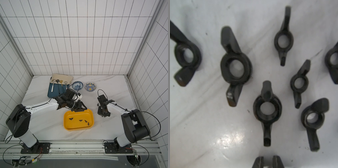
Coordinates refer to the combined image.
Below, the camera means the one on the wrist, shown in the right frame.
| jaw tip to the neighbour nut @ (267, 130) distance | 3.8 centimetres |
